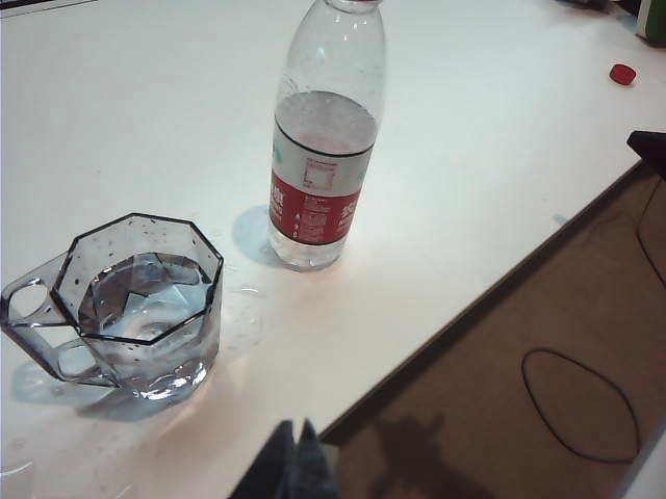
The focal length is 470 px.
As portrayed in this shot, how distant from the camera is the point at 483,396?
1.097 meters

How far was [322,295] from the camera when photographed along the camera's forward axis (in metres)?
0.374

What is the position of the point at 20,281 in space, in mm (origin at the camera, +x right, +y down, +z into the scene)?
(-160, 15, 236)

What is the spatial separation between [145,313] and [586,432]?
3.614 ft

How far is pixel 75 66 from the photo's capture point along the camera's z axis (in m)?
0.488

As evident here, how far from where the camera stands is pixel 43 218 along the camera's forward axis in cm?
37.2

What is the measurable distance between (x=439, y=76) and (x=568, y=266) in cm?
98.6

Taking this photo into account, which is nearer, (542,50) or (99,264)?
(99,264)

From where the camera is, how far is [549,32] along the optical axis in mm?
733

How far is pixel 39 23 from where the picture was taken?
1.707 feet

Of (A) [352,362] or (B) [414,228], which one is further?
(B) [414,228]

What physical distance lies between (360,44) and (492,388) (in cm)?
102.7

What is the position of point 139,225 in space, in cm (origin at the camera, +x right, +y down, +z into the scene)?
(-11.4, -1.5, 26.8)

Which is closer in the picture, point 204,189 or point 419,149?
point 204,189

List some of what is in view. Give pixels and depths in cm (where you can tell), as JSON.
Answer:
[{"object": "tall clear plastic bottle", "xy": [324, 156]}, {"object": "smoky grey faceted mug", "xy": [136, 306], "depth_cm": 31.1}]

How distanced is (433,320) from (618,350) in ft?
3.589

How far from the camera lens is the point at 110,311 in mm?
285

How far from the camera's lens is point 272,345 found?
13.43 inches
